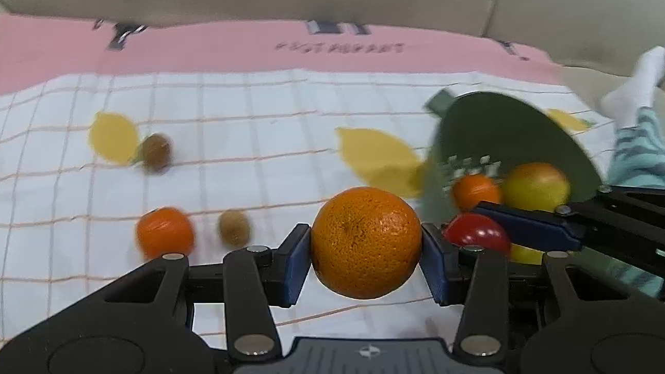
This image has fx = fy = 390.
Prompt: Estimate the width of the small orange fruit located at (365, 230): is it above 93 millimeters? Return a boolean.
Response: false

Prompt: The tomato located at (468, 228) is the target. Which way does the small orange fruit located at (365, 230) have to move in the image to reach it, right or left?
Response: right

